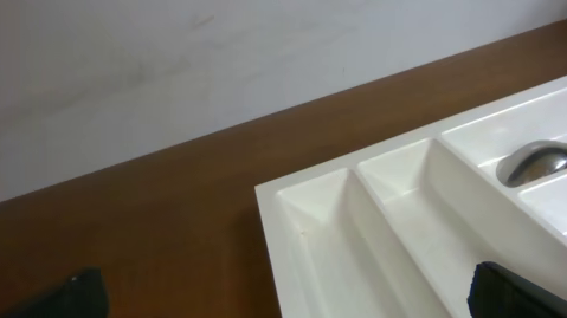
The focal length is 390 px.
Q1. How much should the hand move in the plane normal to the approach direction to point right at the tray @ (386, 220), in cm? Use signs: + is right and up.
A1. +7.4, -10.9

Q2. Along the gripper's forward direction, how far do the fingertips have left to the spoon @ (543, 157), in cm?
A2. 23.6

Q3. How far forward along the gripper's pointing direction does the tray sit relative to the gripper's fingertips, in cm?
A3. 17.3

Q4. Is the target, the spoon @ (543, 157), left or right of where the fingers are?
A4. right

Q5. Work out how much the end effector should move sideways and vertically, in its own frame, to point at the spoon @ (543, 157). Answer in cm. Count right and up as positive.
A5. +22.8, -8.7

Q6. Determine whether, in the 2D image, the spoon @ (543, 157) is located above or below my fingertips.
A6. above

